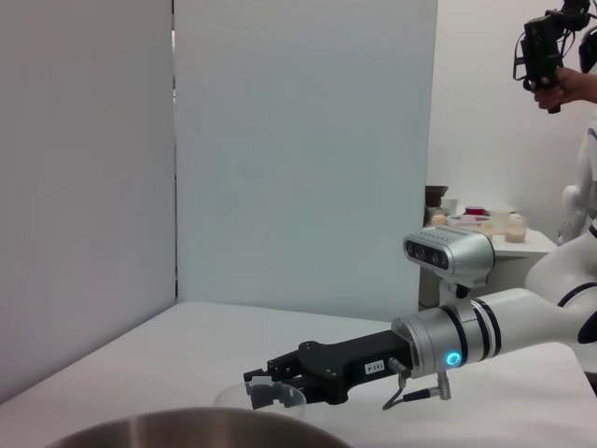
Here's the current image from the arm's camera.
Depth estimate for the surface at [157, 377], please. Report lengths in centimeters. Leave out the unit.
65.8
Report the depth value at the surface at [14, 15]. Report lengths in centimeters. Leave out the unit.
57.2
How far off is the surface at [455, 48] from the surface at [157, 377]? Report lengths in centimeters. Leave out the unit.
217.7
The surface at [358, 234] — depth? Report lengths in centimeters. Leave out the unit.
87.6
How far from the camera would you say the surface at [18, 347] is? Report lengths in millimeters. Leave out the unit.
613
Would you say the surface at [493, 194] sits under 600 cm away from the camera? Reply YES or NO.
YES
